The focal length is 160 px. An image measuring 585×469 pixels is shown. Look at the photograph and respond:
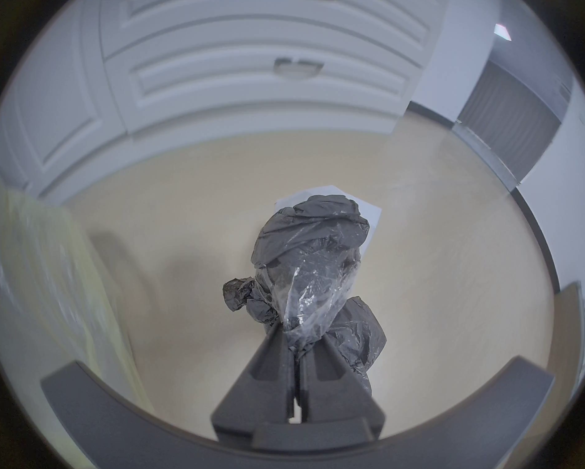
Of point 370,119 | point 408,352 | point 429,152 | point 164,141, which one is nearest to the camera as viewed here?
point 408,352

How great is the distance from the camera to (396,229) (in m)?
0.249

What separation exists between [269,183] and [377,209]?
0.199 m

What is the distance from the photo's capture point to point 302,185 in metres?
0.277

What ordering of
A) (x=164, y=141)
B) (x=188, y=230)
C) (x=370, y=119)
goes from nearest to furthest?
(x=188, y=230)
(x=164, y=141)
(x=370, y=119)

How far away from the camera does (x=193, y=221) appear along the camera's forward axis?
0.723 feet

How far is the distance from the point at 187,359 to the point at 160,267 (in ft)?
0.407

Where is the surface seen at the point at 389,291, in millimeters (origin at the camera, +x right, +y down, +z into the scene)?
(132, 76, 190)

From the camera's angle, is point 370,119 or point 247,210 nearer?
point 247,210

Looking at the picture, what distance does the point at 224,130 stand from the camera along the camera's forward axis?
13.10 inches

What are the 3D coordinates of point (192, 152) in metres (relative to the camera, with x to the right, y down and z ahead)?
(-0.235, -0.191, 0.313)

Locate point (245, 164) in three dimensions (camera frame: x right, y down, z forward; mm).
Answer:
(-94, -140, 298)

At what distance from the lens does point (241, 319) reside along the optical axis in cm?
15.9

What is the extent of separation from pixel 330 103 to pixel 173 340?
560 millimetres

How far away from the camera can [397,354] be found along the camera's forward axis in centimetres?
14.6

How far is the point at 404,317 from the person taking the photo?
0.564 feet

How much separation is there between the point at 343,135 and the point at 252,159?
0.968 feet

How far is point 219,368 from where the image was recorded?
12.9cm

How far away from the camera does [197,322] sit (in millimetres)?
153

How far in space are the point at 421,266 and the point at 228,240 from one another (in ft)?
0.987

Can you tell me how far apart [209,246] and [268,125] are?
0.338 m

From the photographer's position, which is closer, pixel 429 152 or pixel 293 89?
pixel 293 89

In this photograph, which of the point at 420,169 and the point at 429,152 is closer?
the point at 420,169
